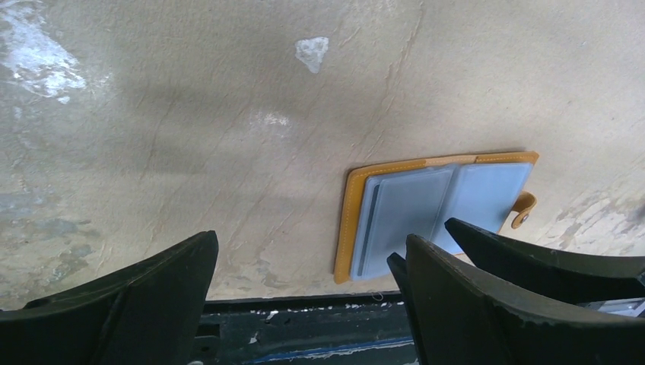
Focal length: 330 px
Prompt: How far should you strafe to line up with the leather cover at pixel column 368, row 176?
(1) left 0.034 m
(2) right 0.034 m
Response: 2

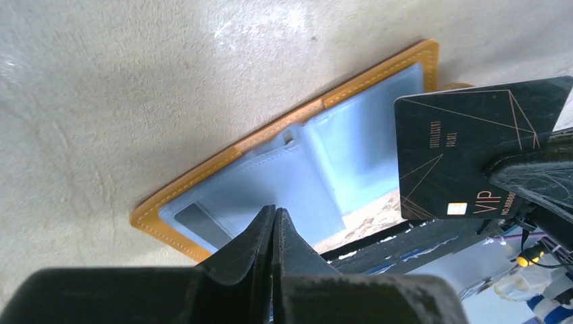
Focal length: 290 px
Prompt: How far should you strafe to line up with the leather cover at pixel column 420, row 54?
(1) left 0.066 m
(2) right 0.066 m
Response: 2

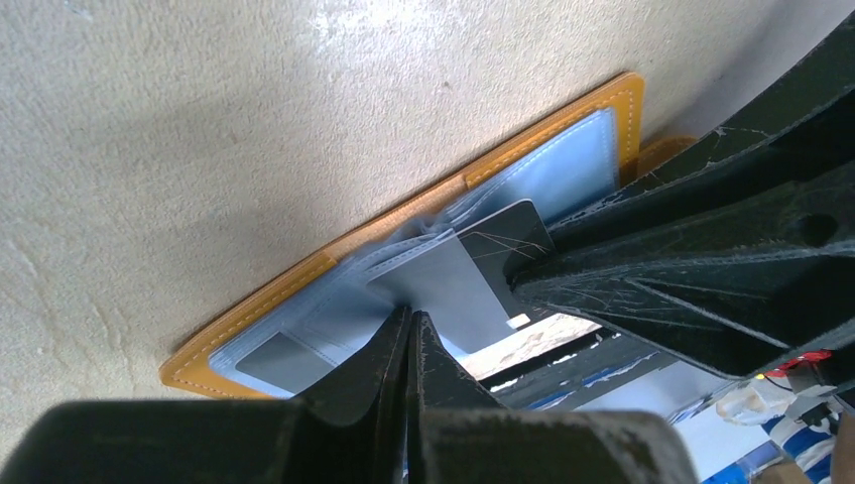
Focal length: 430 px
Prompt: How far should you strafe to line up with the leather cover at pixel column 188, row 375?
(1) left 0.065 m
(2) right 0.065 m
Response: 1

